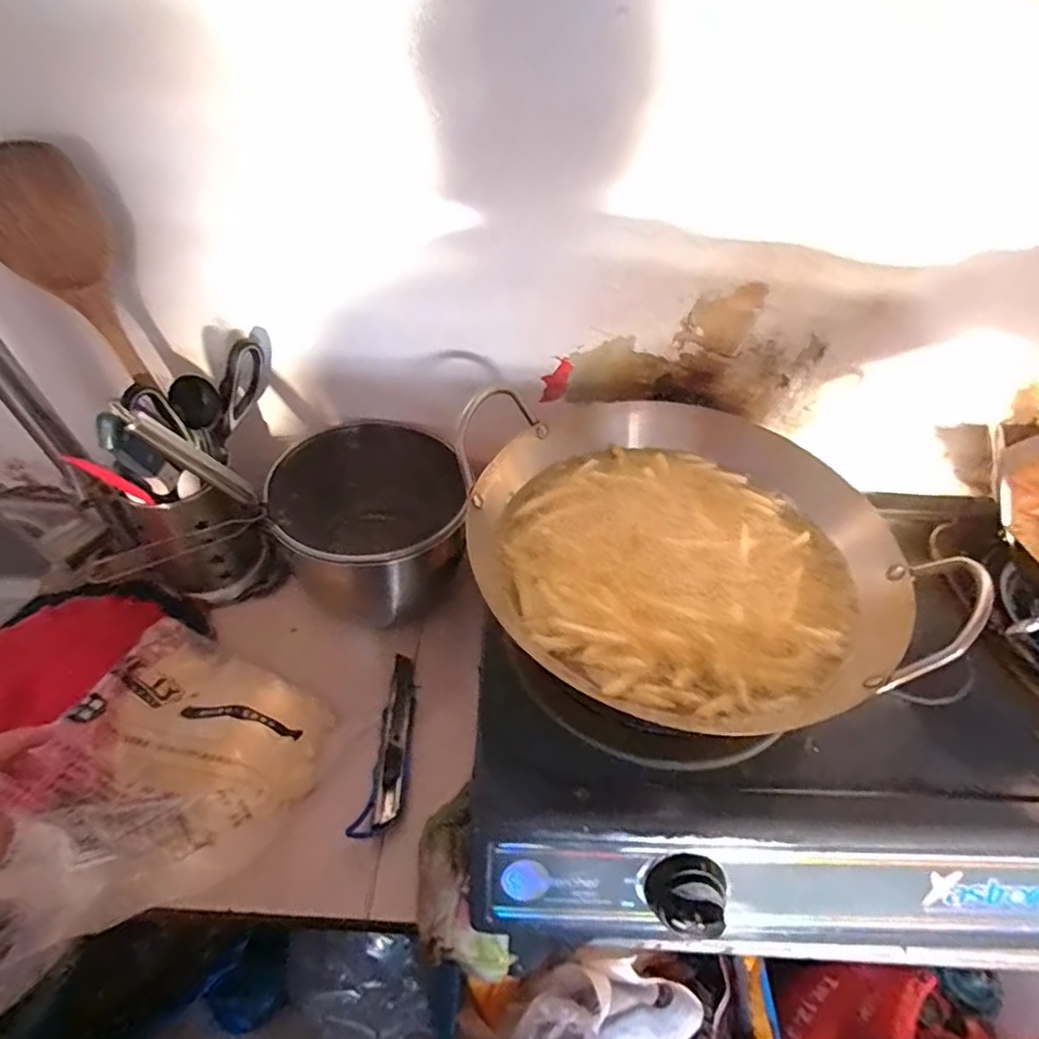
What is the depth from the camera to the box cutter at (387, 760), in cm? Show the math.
Edge pixels: (408, 656), (356, 840)
Real size across the line of sight ≈ 16.7 cm
Size in pixels = √((408 − 356)² + (840 − 656)²) = 191 px
Focal length ≈ 610 px
Depth = focal length × real size ÷ size in pixels = 610 × 16.7 ÷ 191 = 53.3 cm
